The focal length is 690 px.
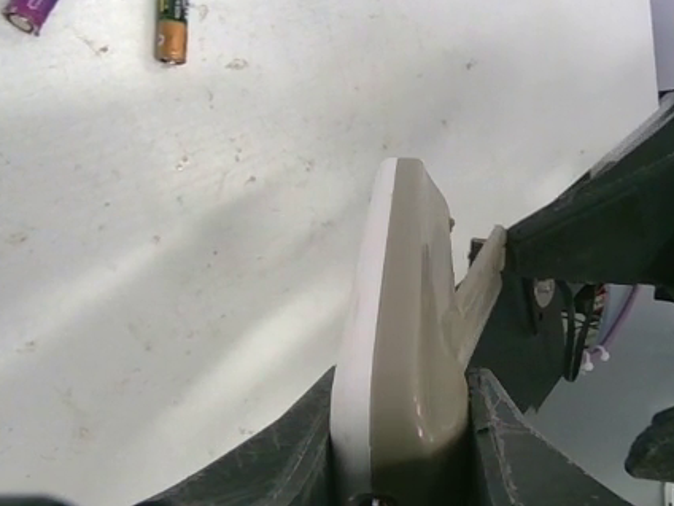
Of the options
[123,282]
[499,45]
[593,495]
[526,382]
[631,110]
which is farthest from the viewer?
[631,110]

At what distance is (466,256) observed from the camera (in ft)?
1.36

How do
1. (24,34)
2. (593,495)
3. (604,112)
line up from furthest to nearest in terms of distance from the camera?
1. (604,112)
2. (24,34)
3. (593,495)

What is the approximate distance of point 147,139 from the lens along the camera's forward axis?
0.859ft

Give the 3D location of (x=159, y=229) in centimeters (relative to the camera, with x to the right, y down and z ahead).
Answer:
(-6.4, -0.8, 26.7)

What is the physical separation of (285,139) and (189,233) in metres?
0.06

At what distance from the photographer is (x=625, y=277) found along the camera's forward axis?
22.1 cm

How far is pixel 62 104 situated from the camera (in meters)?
0.24

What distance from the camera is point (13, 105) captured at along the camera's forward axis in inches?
9.04

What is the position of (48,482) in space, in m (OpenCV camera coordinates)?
(-0.095, 0.077, 0.239)

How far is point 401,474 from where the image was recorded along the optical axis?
98 millimetres

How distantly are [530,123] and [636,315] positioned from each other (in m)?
0.29

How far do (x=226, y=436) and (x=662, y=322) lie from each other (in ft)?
1.93

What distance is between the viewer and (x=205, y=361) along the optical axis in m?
0.28

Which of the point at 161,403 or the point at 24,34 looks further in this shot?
the point at 161,403

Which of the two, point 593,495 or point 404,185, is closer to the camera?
point 593,495

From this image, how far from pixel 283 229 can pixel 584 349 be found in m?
0.33

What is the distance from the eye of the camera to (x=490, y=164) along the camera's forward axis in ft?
1.42

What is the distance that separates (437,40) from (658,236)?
8.39 inches

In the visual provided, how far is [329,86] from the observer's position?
328 millimetres

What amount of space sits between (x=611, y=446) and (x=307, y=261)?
45.1 cm

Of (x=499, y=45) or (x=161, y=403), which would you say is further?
(x=499, y=45)

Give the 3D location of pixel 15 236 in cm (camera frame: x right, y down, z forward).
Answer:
(-9.8, -0.5, 23.1)
